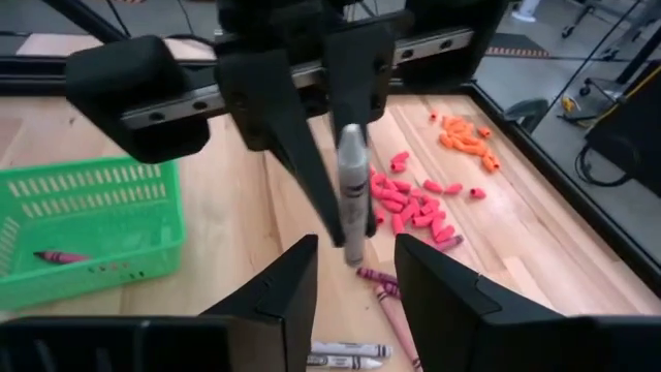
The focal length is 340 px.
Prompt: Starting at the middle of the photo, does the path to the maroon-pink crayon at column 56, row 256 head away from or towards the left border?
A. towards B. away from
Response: A

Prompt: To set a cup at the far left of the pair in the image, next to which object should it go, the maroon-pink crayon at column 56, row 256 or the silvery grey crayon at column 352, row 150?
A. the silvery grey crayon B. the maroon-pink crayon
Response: B

